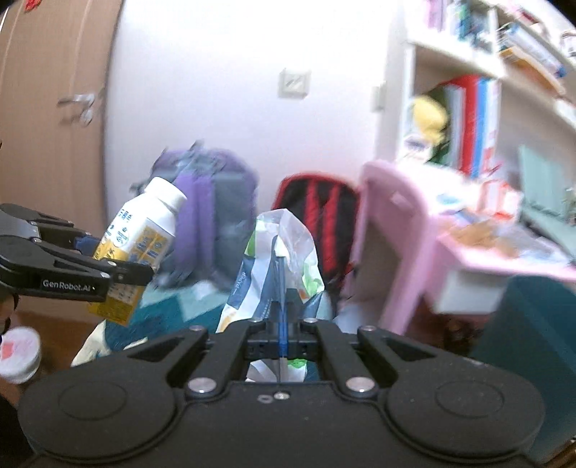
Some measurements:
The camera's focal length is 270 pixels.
**farther from camera: point column 480, row 251 than point column 445, row 344?**
nope

**Estimate depth: point column 163, row 451.**
3.4 centimeters

**Depth of point column 324, row 66 from the viewer?**
69.7 centimeters

**What's the 3D distance point column 445, row 344 to point column 480, row 251?**
58.3 centimeters

**I'd like the distance from the camera to point column 177, row 242.**
68.2 centimeters

